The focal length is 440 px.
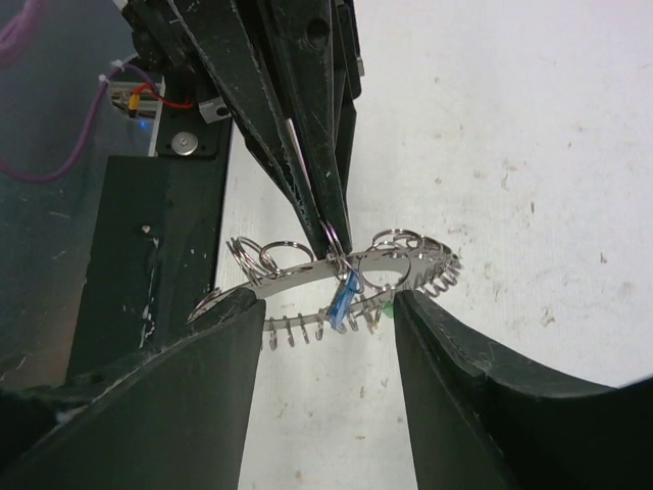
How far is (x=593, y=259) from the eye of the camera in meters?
0.476

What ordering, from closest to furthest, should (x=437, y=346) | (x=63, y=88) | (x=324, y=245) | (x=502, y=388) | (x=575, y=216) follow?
(x=502, y=388) → (x=437, y=346) → (x=324, y=245) → (x=575, y=216) → (x=63, y=88)

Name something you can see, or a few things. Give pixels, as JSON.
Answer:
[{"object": "keyring", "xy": [387, 267]}, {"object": "blue key", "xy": [342, 302]}]

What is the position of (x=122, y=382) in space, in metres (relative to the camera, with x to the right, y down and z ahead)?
(-0.033, 0.022, 0.072)

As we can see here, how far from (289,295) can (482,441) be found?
40.5cm

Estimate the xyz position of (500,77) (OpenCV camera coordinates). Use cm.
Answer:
(21.7, -20.9, 54.5)

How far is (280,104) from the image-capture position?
158mm

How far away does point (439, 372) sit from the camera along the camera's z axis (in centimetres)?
8.8

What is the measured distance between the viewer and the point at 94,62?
55.0 cm

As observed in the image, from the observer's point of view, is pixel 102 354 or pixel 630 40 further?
pixel 630 40

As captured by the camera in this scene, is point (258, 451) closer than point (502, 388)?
No

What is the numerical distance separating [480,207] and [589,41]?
0.287 m

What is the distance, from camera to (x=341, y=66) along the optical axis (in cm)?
18.7

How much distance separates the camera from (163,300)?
463 millimetres

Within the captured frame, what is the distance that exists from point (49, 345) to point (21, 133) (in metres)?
0.255

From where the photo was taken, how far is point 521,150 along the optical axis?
1.690 feet

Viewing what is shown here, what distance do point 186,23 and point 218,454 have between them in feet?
0.424

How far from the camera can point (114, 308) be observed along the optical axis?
459mm
